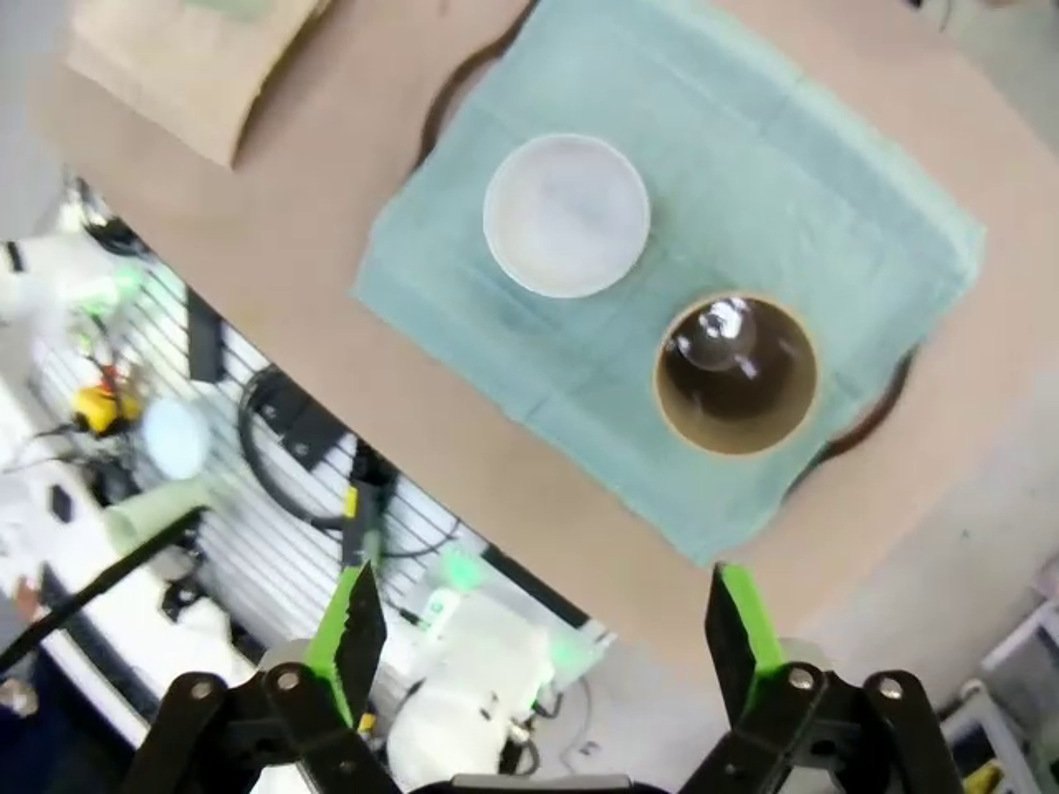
The width across the white bowl works out to 0.114 m.
The distance between the lens and the white bowl is 0.428 m.
